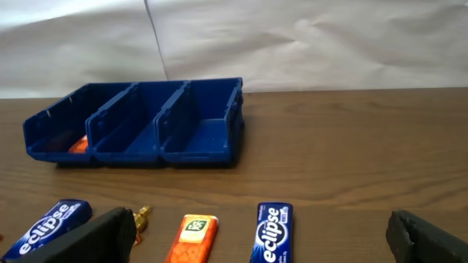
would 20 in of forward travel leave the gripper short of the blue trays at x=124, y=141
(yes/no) no
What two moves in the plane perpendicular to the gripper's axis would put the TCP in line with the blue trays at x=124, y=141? left 231 mm / down 155 mm
